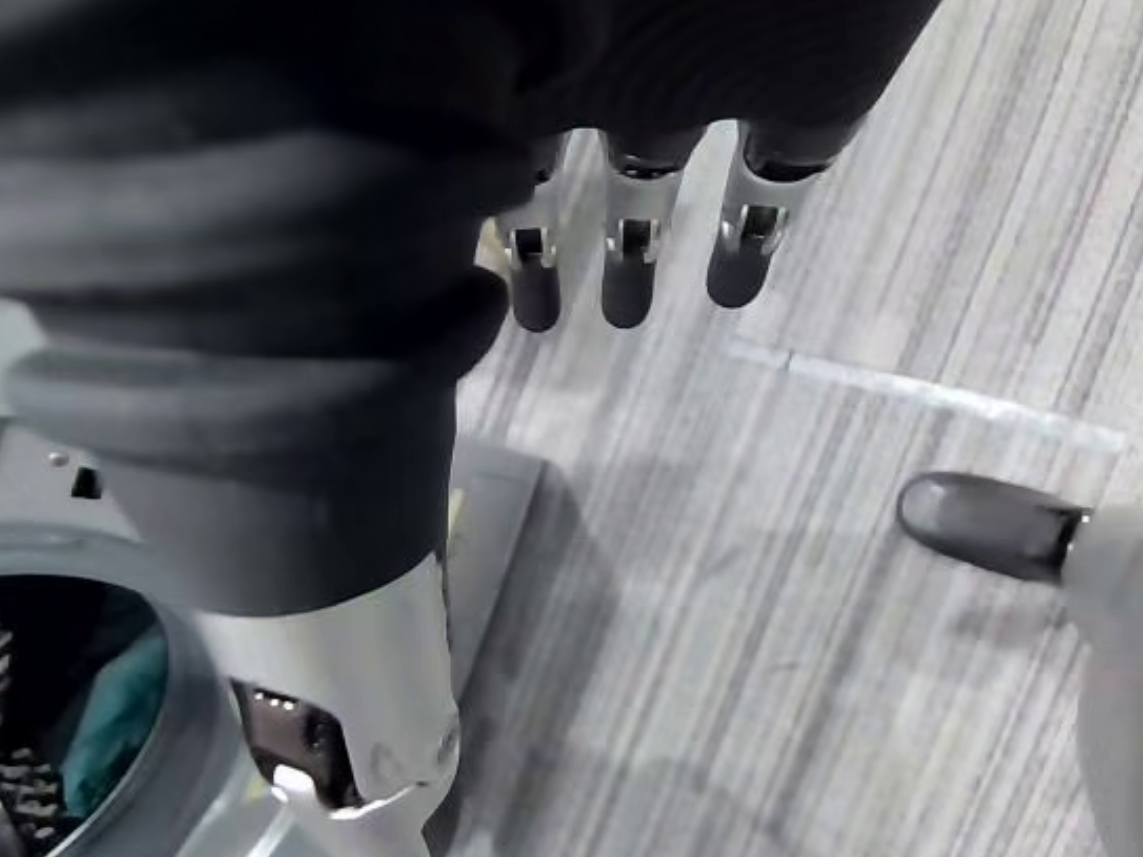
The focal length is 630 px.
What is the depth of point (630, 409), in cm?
62.2
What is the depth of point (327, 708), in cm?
6.2
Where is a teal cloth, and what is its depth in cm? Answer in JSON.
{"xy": [121, 710], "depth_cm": 45.9}
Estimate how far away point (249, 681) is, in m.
0.061
